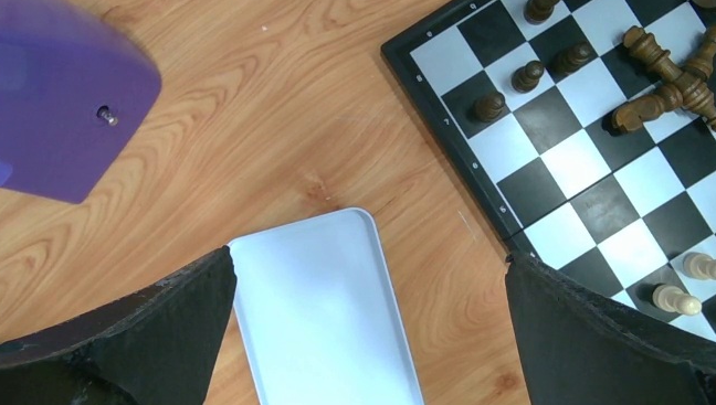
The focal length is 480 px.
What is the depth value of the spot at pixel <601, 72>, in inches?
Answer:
11.2 in
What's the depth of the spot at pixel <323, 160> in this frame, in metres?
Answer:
0.313 m
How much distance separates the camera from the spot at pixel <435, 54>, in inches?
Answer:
11.5 in
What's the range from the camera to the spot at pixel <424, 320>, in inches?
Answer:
12.1 in
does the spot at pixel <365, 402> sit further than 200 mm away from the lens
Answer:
yes
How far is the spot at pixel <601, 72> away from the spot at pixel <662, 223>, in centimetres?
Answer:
9.9 cm
